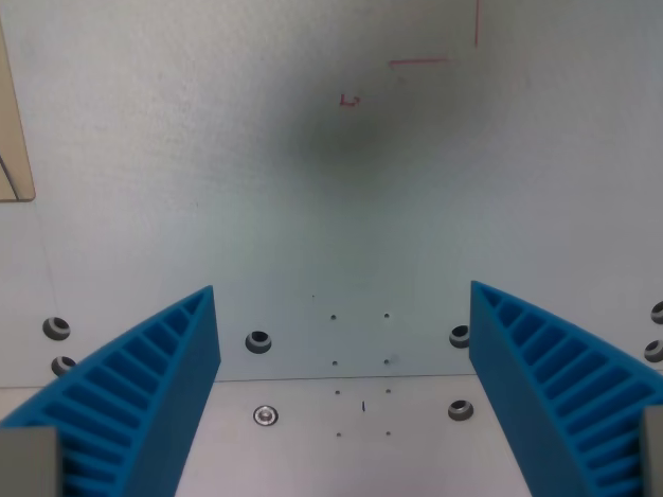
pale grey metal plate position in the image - (334, 183)
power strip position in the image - power strip not visible
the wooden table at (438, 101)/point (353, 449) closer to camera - not found
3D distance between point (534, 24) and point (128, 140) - 7.3 inches
